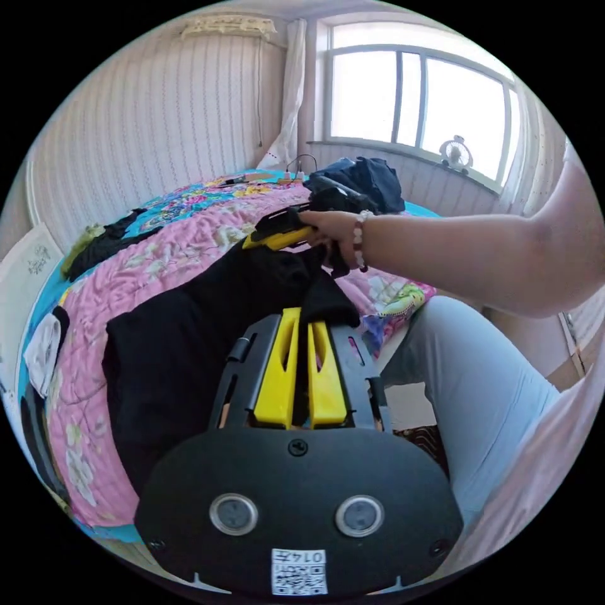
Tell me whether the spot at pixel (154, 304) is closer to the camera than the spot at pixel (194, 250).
yes

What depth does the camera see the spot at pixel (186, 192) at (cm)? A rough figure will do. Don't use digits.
one hundred thirty-four centimetres

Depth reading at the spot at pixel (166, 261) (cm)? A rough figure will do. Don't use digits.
fifty-two centimetres

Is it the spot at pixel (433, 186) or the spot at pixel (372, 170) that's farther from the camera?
the spot at pixel (433, 186)

